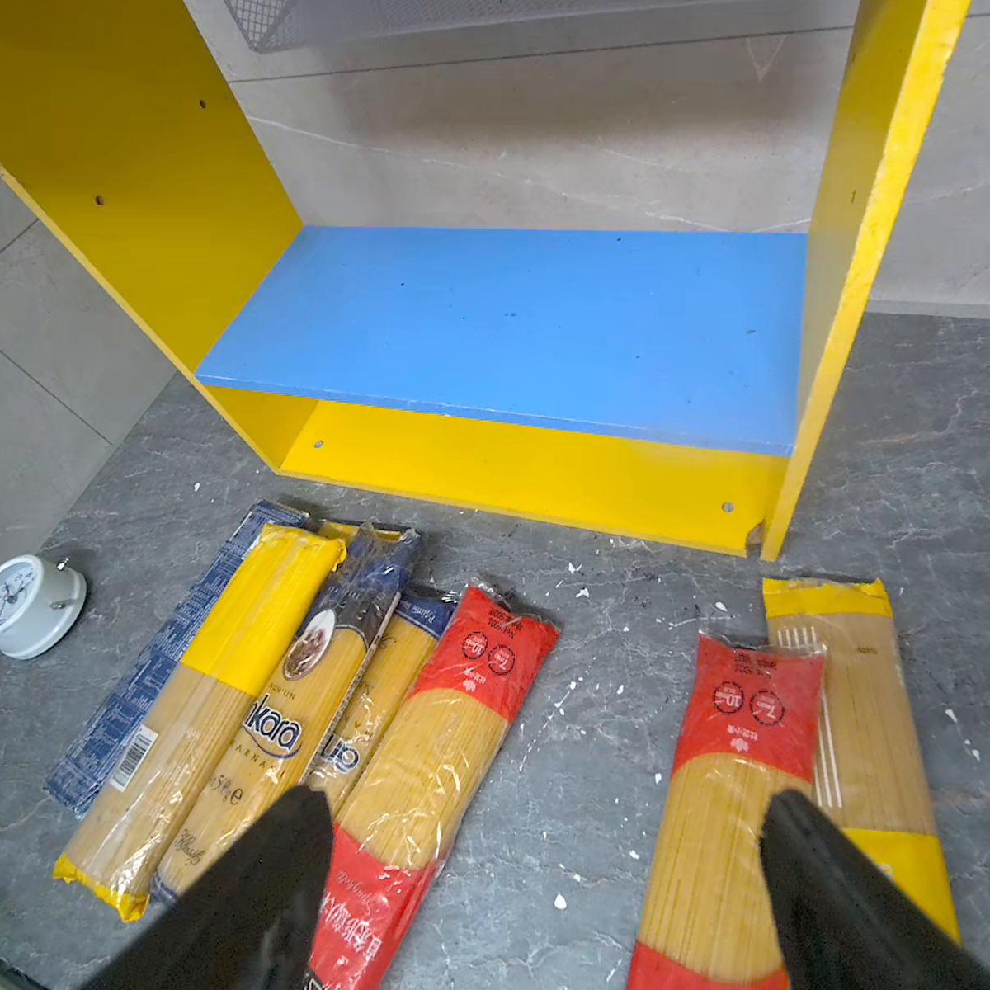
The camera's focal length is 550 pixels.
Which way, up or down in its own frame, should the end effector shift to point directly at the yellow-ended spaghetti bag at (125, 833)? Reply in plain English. To aim directly at the yellow-ended spaghetti bag at (125, 833), the end effector must shift, in its own frame, down.
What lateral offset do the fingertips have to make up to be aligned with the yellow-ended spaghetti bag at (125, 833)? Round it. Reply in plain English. Seen from the wrist camera, the yellow-ended spaghetti bag at (125, 833) is offset from the fingertips by 28 centimeters left.
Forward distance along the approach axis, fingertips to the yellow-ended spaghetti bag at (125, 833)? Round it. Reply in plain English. In the gripper's forward direction, the gap from the tips to the yellow-ended spaghetti bag at (125, 833) measures 18 centimeters.
